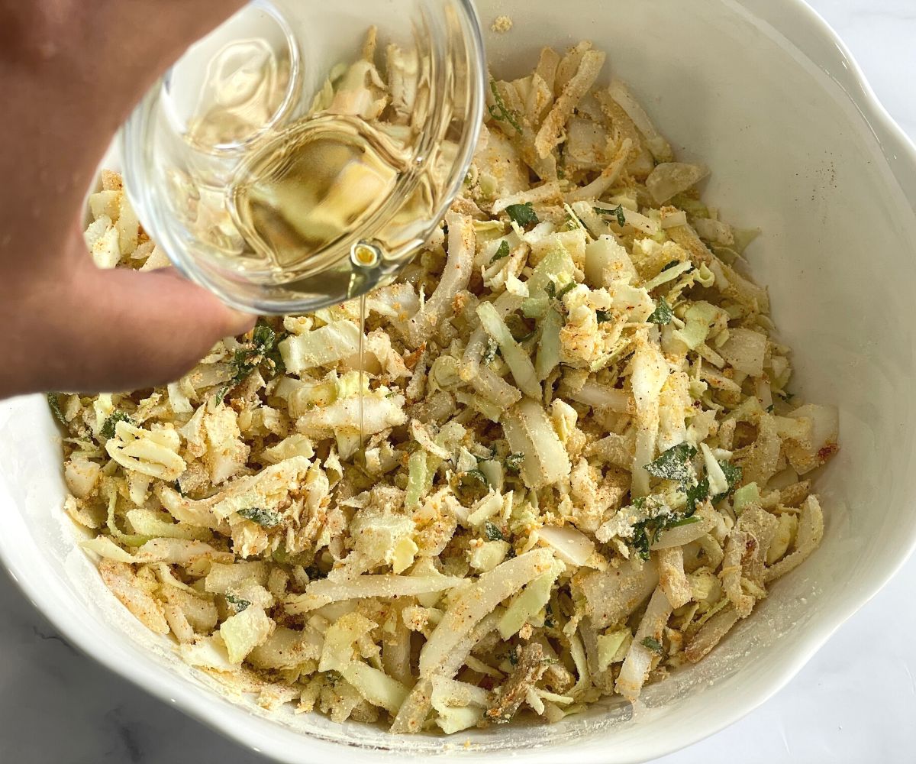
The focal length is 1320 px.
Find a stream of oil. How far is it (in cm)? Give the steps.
Position in the image: (361, 364)
Edges: (361, 452), (362, 294)
Size in the image = √((362 − 361)² + (452 − 294)²) = 158 px
Real size ≈ 4.4 cm
Distance from the camera = focal length × real size ÷ size in the image = 1320 × 4.4 ÷ 158 = 36.8 cm
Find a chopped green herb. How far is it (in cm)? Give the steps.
Position in the image: (256, 355)
Edges: (220, 396), (276, 334)
Size in the image = √((276 − 220)² + (396 − 334)²) = 84 px
Real size ≈ 2.5 cm
Distance from the camera = focal length × real size ÷ size in the image = 1320 × 2.5 ÷ 84 = 39.3 cm
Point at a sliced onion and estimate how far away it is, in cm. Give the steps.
Position in the image: (368, 589)
Edges: (285, 602), (462, 577)
Size in the image = √((462 − 285)² + (602 − 577)²) = 179 px
Real size ≈ 4.9 cm
Distance from the camera = focal length × real size ÷ size in the image = 1320 × 4.9 ÷ 179 = 36.1 cm
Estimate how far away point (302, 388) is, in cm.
38.6
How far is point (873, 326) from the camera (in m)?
0.39
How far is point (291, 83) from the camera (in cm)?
37.5
